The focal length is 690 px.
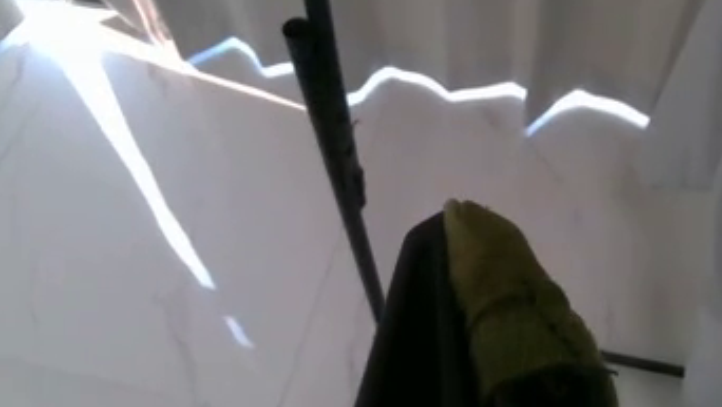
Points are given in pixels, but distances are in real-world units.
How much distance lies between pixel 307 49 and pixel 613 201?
899 millimetres

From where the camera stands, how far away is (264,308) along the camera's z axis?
50.25 inches

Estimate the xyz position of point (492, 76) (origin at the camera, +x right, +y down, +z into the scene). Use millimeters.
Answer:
(279, -263, 1445)

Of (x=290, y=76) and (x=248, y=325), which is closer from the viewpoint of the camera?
(x=248, y=325)

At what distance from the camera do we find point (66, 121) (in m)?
1.585

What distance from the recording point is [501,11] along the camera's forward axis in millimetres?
1313

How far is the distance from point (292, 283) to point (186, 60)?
0.647m

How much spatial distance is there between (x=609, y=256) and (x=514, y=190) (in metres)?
0.225

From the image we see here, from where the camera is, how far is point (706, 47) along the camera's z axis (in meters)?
0.679

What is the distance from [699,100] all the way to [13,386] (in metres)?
1.202

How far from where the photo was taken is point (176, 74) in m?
1.624

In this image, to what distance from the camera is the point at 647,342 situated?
1.149m

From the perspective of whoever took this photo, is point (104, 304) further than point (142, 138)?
No

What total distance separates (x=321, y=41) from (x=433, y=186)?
81.4 cm

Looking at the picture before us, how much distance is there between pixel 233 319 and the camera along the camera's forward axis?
50.02 inches

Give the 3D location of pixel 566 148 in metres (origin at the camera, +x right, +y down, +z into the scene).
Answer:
(0.422, -0.110, 1.387)

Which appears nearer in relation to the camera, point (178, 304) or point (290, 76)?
point (178, 304)

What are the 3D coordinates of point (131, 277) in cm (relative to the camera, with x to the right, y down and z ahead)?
(-44.2, 14.6, 134.8)

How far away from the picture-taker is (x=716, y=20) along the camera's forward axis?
651mm

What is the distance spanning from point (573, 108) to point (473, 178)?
0.267 m

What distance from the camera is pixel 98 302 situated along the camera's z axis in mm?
1323
